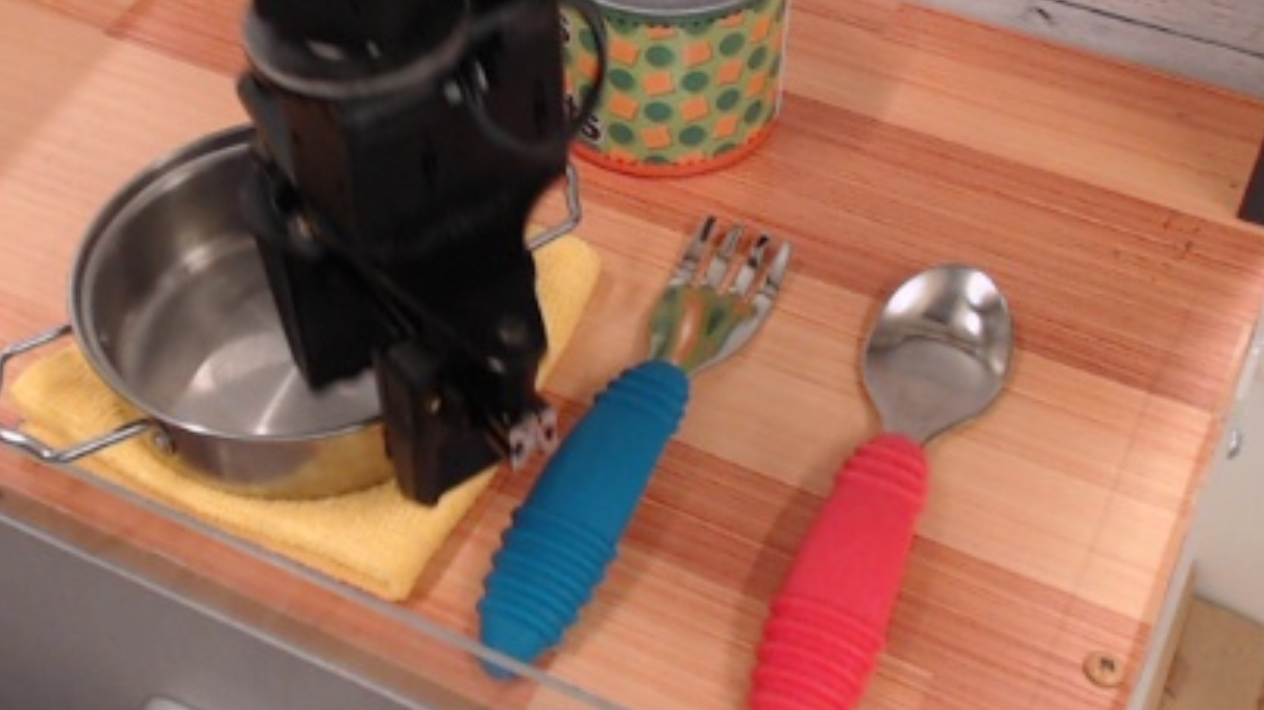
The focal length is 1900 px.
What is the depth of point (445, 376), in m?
0.351
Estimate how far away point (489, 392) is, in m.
0.350
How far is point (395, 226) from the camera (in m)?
0.349
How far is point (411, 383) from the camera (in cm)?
35.0
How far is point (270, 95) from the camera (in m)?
0.386
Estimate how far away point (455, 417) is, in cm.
36.0
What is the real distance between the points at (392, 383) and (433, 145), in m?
0.047
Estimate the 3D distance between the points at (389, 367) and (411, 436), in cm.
1.5
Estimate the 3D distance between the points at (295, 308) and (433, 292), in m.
0.063
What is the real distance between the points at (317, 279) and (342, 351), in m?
0.025
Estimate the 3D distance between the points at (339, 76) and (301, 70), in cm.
0.7
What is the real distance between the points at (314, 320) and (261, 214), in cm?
3.0
